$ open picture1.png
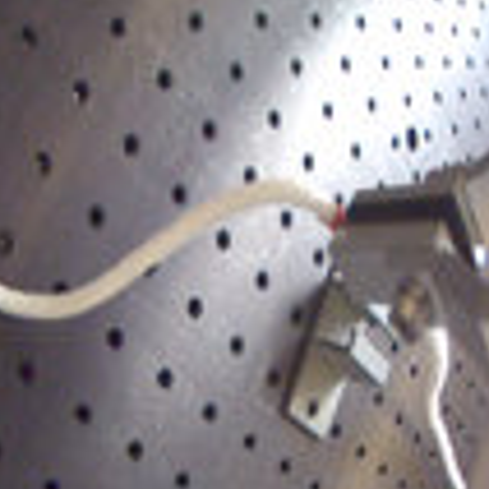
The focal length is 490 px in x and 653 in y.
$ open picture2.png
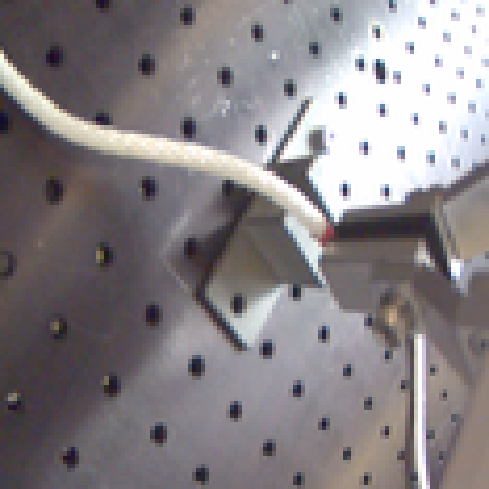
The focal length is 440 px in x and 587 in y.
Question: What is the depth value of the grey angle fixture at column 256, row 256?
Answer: around 7.1 inches

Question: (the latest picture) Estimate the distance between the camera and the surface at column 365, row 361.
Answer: around 9.0 inches

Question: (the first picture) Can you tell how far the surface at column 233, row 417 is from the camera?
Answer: around 8.0 inches

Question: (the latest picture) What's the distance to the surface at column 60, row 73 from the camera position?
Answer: around 5.4 inches

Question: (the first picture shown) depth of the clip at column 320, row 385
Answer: around 9.0 inches

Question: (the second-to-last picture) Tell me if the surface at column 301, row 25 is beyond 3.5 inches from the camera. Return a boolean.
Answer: true

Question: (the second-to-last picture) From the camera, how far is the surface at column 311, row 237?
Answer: around 8.9 inches

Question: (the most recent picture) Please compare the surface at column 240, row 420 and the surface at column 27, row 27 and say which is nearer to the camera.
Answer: the surface at column 27, row 27

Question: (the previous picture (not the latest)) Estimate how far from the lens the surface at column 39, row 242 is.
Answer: around 6.1 inches

